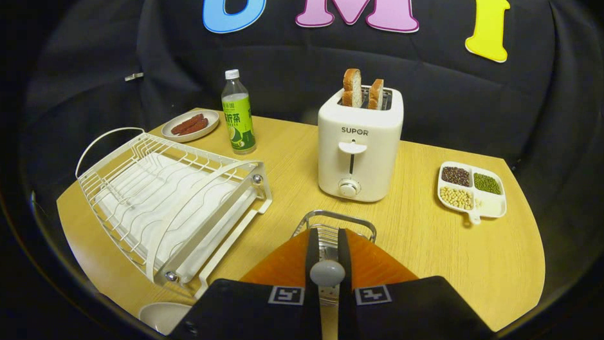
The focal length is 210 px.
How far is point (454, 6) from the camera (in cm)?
38.7
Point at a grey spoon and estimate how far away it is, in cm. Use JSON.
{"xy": [326, 272], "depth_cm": 8.2}
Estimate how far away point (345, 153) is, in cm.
29.2
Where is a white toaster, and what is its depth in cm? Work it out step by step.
Location: (358, 148)
Edges: (318, 139), (398, 146)
Span in the image = sqrt((398 - 318)^2 + (146 - 139)^2) = 80 px
True span ≈ 11.3 cm
Distance = focal length * true span / span in the image = 210 * 11.3 / 80 = 29.7 cm
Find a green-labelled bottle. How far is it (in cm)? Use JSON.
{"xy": [238, 115], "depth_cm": 40.3}
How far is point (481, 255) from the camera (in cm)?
21.9
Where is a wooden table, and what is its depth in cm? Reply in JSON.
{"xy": [480, 266], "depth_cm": 20.1}
